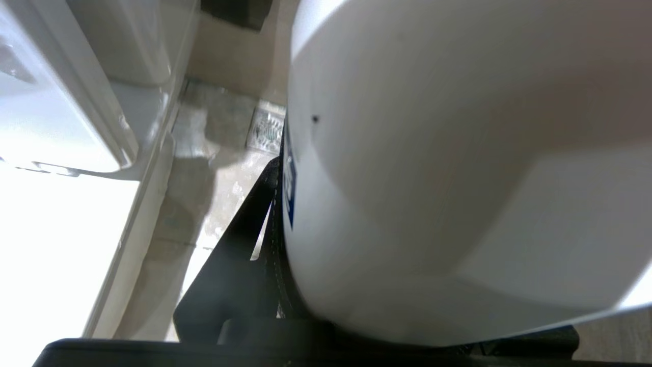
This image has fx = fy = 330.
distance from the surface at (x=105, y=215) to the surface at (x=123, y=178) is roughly 3.5 cm
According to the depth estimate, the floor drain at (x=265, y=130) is 78.4 cm from the camera.
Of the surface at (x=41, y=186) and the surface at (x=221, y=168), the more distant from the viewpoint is the surface at (x=221, y=168).
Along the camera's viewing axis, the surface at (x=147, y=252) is 63.9 cm out.
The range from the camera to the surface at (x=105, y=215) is 28.3 cm.
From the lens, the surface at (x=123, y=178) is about 29.2 cm away.
